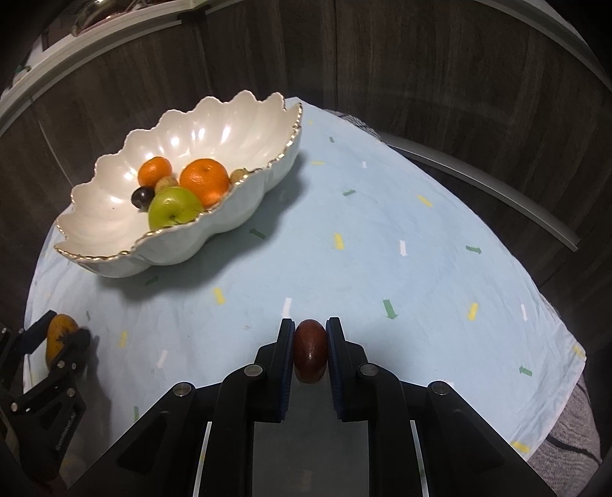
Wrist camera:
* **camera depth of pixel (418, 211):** 19 cm
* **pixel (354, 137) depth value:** 27 cm
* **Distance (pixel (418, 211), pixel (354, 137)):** 14 cm
